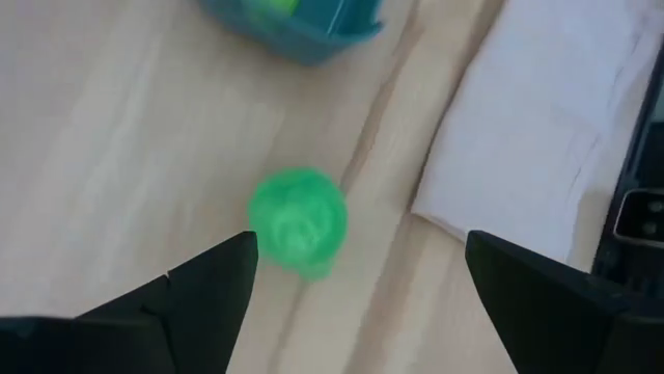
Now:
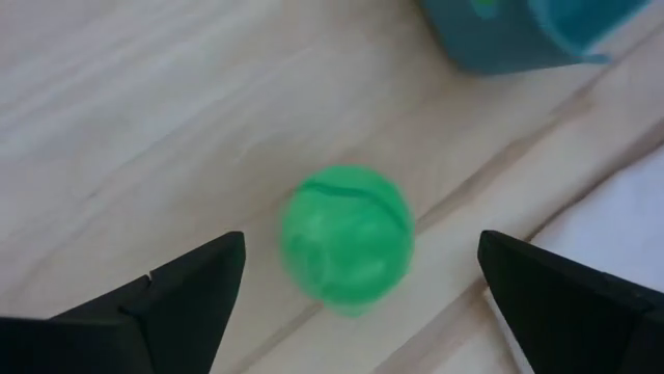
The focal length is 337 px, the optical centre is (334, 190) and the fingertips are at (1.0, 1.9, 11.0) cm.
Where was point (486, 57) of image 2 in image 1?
[307, 58]
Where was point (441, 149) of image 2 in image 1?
[327, 125]
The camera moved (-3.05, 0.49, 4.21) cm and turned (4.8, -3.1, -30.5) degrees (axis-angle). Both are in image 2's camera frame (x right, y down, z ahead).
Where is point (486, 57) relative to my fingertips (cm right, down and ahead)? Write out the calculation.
In image 1: (307, 58)
Lens distortion: small
Without the rotation = (307, 58) rotated by (-4.8, 3.1, 30.5) degrees = (387, 97)
Parallax in x = 387 - 486 = -99 px
Pixels from centre = 387 - 334 = 53 px
Depth = (focal length * move right - pixels from centre * move ahead) / parallax = (337 * (-3.05) - 53 * 4.21) / (-99) = (-1027.85 - 223.13) / (-99) = -1250.98 / (-99) = 12.6 cm
Right of the camera = (x - centre x) * depth / focal length = (486 - 334) * 12.6 / 337 = 5.7 cm
Down from the camera = (y - centre y) * depth / focal length = (57 - 190) * 12.6 / 337 = -5.0 cm
From the fingertips = (right, down, depth) - fingertips = (5.7, -5.0, 12.6) - (1.0, 1.9, 11.0) = (4.7, -6.9, 1.6) cm
Would closing now pinch that exact spot? no
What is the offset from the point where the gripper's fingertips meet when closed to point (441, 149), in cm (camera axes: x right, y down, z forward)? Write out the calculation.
In image 1: (327, 125)
Lens distortion: small
Without the rotation = (327, 125) rotated by (-4.8, 3.1, 30.5) degrees = (371, 163)
Parallax in x = 371 - 441 = -70 px
Pixels from centre = 371 - 334 = 37 px
Depth = (focal length * move right - pixels from centre * move ahead) / parallax = (337 * (-3.05) - 37 * 4.21) / (-70) = (-1027.85 - 155.77) / (-70) = -1183.62 / (-70) = 16.9 cm
Right of the camera = (x - centre x) * depth / focal length = (441 - 334) * 16.9 / 337 = 5.4 cm
Down from the camera = (y - centre y) * depth / focal length = (149 - 190) * 16.9 / 337 = -2.1 cm
From the fingertips = (right, down, depth) - fingertips = (5.4, -2.1, 16.9) - (1.0, 1.9, 11.0) = (4.4, -4.0, 5.9) cm
Would closing now pinch that exact spot? no
